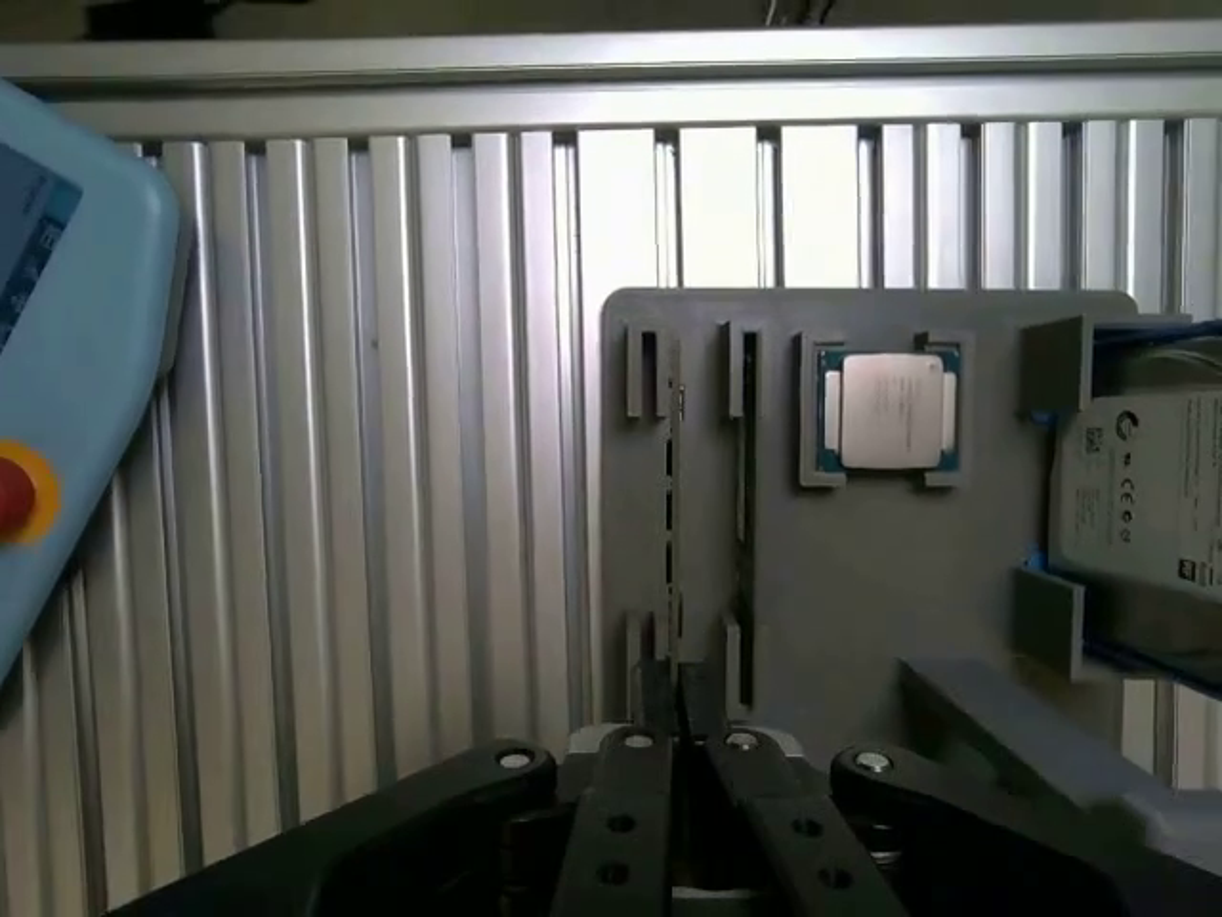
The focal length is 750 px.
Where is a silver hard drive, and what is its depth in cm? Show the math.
Location: (1146, 497)
Endpoints: (1135, 331), (1135, 663)
Size in the image = 663 - 331 = 332 px
Physical size ≈ 10.9 cm
Distance from the camera = focal length · physical size / size in the image = 750 · 10.9 / 332 = 24.6 cm
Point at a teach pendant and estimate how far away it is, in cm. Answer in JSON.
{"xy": [67, 362], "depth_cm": 25.6}
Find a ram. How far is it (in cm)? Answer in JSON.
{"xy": [669, 501], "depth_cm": 29.0}
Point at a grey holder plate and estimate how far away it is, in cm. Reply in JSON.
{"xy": [860, 574], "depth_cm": 29.2}
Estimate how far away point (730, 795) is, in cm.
9.3
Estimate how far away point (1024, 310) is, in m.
0.29
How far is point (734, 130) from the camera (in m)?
0.29
